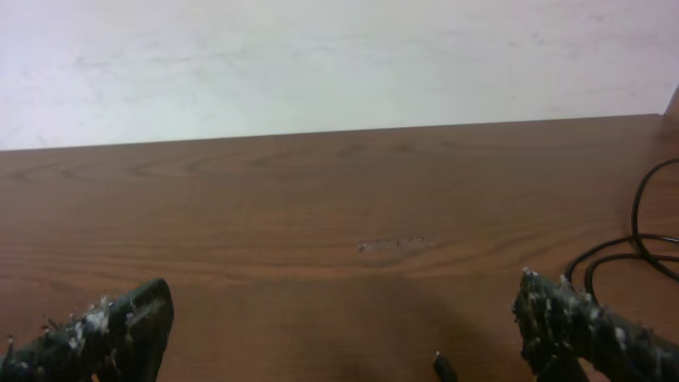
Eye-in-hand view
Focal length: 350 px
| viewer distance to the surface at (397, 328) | 27.4 centimetres. |
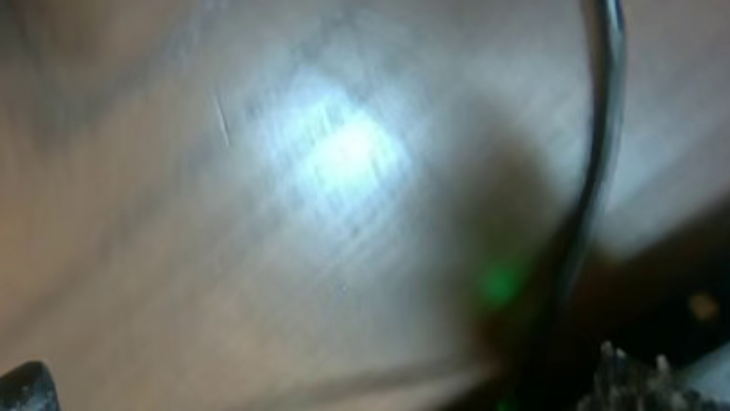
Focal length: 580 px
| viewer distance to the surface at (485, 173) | 16.0 centimetres. |
